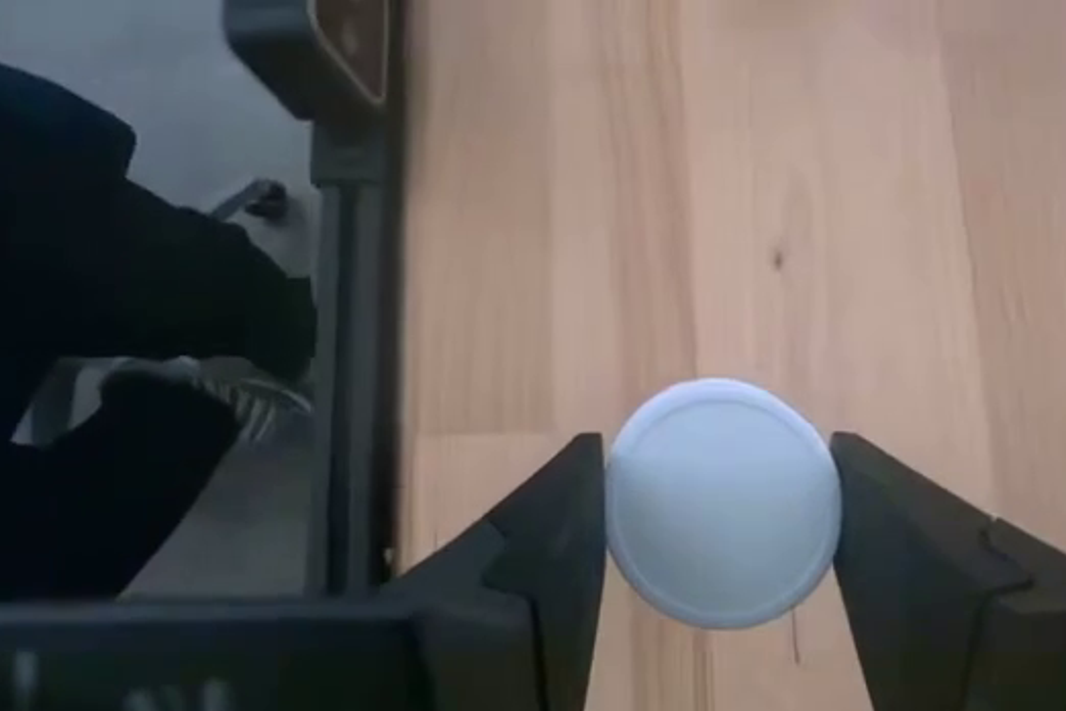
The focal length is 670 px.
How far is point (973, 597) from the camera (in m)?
0.06
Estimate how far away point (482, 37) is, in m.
0.24
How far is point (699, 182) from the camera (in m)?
0.23
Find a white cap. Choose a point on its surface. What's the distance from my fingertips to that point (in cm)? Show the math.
Where the fingertips would meet: pixel (701, 484), depth ≈ 10.9 cm
White cap: pixel (721, 470), depth ≈ 10.3 cm
Ahead = object depth − fingertip depth = 10.3 − 10.9 = -0.6 cm
Right of the fingertips ≈ 0.3 cm
Down from the fingertips ≈ -0.3 cm
Straight-line distance = √(ahead² + right² + down²) = √((-0.6)² + 0.3² + (-0.3)²) = 0.7 cm
